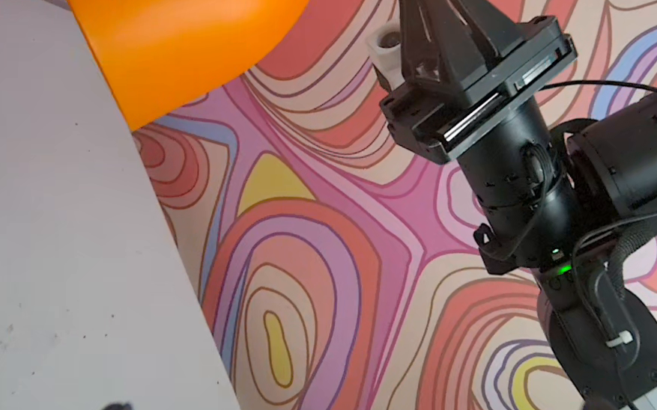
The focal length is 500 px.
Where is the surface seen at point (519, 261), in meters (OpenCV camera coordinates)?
(0.122, 0.032, 0.320)

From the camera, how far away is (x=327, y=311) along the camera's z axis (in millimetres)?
682

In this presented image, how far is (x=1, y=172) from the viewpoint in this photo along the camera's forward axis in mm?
475

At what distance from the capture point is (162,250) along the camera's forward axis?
2.101 feet

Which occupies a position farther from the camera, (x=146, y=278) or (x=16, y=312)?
(x=146, y=278)

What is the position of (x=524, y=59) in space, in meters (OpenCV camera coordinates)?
(0.105, -0.073, 0.257)

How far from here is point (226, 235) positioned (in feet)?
2.38

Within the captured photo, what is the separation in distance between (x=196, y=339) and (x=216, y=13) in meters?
0.51

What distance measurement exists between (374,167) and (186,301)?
28.4cm

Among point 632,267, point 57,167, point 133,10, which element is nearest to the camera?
point 133,10

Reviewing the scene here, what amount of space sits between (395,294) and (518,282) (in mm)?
151

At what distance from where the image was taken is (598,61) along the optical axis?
57.0 cm

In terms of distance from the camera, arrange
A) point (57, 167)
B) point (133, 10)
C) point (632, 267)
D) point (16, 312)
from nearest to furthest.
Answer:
point (133, 10)
point (16, 312)
point (57, 167)
point (632, 267)

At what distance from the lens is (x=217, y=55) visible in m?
0.19

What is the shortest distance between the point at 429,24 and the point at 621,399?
0.22m

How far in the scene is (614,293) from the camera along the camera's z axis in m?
0.28

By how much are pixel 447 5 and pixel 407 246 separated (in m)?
0.42

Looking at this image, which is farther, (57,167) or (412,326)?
(412,326)

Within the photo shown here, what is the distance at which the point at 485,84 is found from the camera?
254mm

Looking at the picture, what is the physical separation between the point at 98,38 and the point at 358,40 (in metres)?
0.53

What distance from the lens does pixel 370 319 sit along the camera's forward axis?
26.16 inches

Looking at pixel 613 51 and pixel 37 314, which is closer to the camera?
pixel 37 314

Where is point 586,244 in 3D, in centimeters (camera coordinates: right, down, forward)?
(15.8, 2.1, 30.4)
